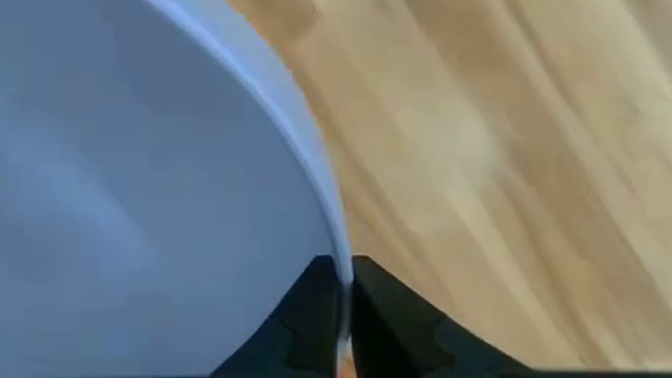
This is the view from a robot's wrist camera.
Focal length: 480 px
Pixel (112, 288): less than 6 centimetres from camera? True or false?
false
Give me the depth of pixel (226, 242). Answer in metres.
0.126
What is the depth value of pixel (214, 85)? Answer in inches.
3.9
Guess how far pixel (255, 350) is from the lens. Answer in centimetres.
6.3
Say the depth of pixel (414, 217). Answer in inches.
13.5
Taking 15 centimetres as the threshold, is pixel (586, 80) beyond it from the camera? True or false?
true
